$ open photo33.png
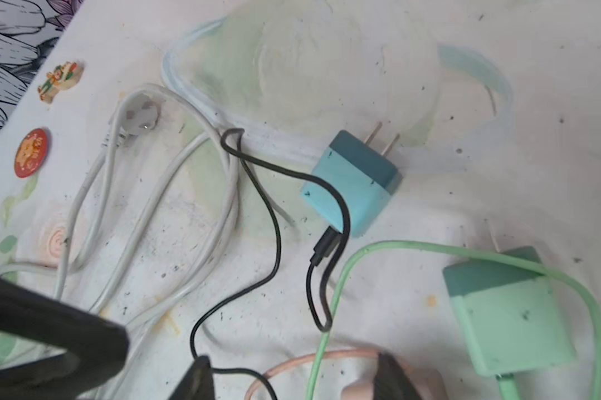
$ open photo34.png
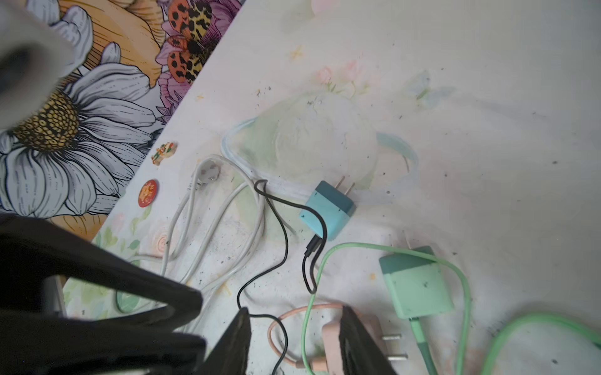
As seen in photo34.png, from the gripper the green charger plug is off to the right.
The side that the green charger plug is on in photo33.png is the right.
